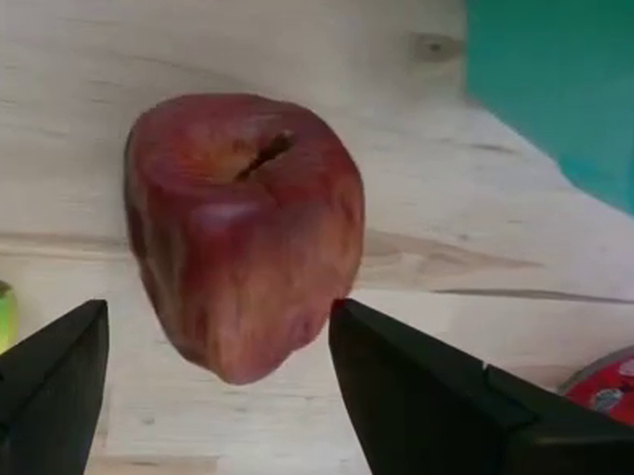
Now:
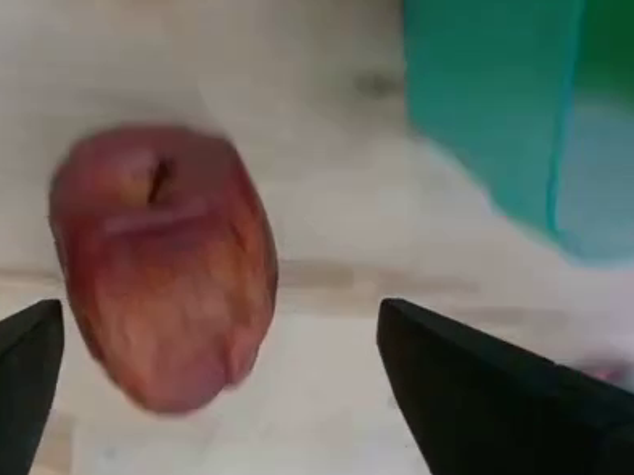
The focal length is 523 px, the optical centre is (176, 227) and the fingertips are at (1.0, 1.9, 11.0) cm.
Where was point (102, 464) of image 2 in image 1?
[138, 430]
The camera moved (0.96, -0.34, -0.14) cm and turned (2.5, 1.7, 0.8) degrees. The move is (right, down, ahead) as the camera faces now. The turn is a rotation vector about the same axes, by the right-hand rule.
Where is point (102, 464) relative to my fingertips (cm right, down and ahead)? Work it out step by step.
In image 1: (138, 430)
Lens distortion: small
Corrected for the turn = (138, 430) rotated by (-2.5, -1.7, -0.8) degrees = (125, 458)
Disparity in x = 125 - 102 = 23 px
Pixels from centre = 125 - 176 = -51 px
Depth = (focal length × move right - pixels from centre × move ahead) / disparity = (523 × 0.96 - (-51) × (-0.14)) / 23 = (502.08 - 7.14) / 23 = 494.94 / 23 = 21.5 cm
Right of the camera = (x - centre x) × depth / focal length = (102 - 176) × 21.5 / 523 = -3.0 cm
Down from the camera = (y - centre y) × depth / focal length = (464 - 227) × 21.5 / 523 = 9.7 cm
From the fingertips = (right, down, depth) - fingertips = (-3.0, 9.7, 21.5) - (1.0, 1.9, 11.0) = (-4.0, 7.8, 10.5) cm
Would the fingertips close on that exact spot? no
